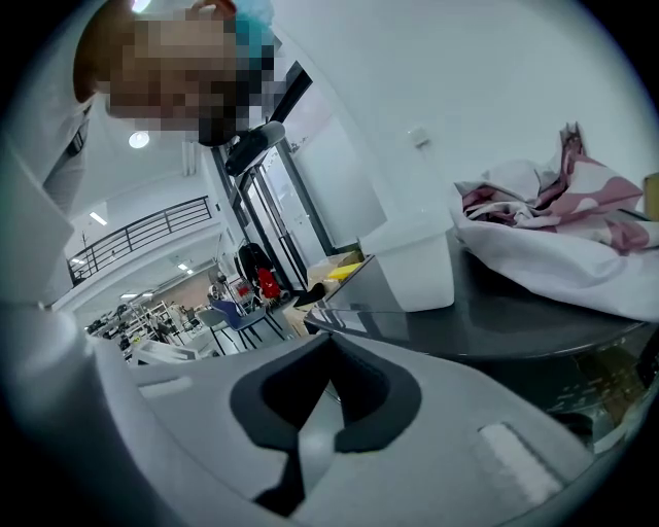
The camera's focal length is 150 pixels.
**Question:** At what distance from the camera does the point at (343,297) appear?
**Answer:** 28.2 cm

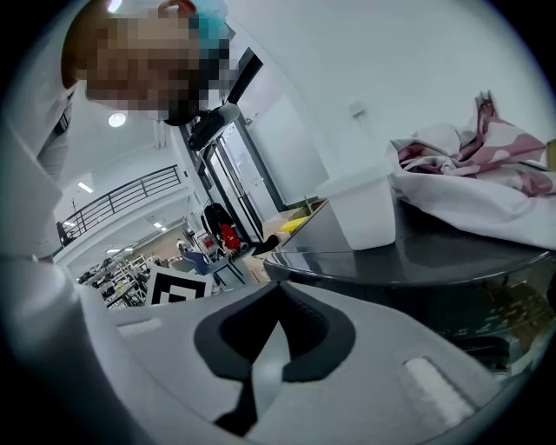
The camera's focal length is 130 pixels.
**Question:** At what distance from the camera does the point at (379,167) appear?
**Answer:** 9.1 cm

